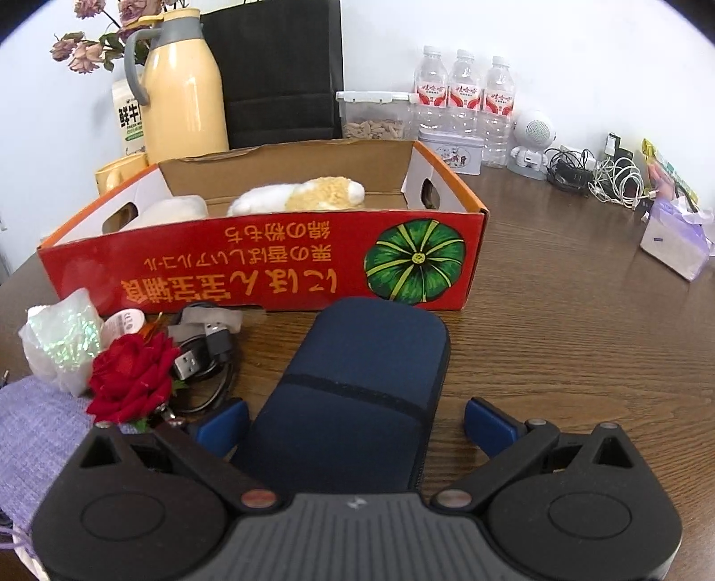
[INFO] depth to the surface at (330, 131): 0.489 m
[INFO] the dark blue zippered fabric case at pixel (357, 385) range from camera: 0.136 m
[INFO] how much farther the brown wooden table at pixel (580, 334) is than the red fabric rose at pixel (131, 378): 0.071 m
